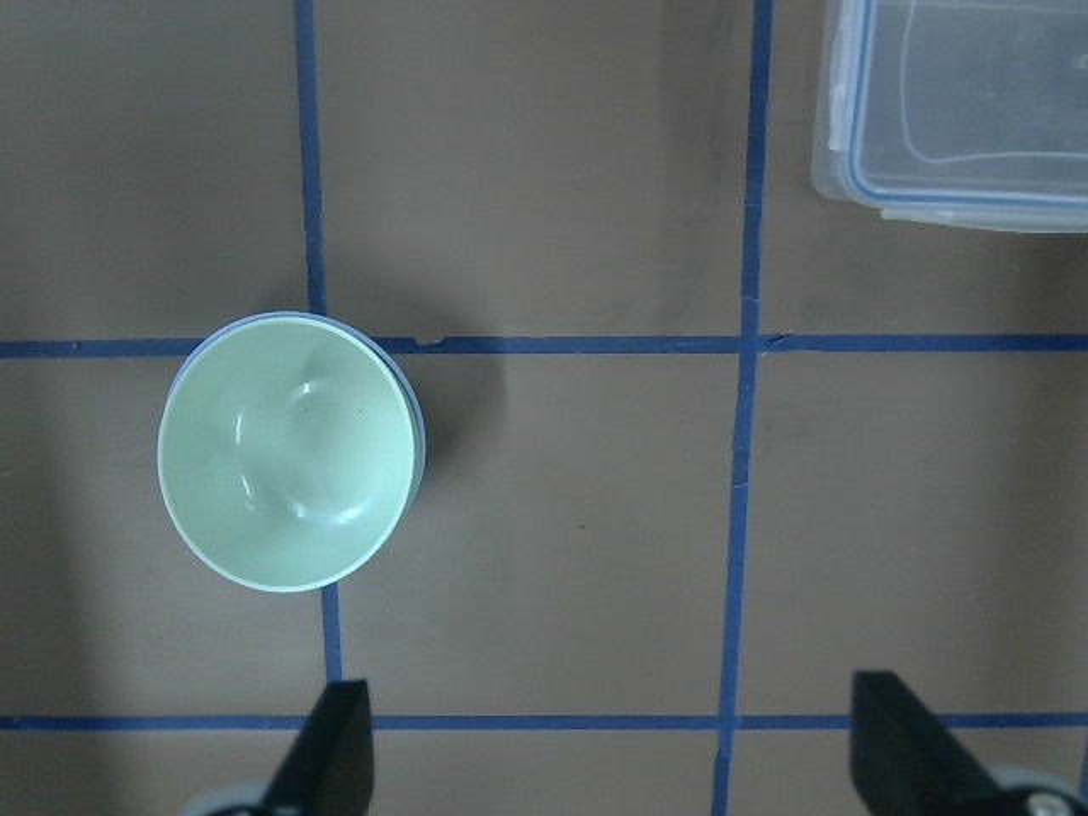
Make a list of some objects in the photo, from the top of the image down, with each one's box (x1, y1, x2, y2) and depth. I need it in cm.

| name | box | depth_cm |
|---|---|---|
| clear plastic container | [813, 0, 1088, 231] | 35.7 |
| light green bowl | [158, 313, 425, 592] | 44.9 |

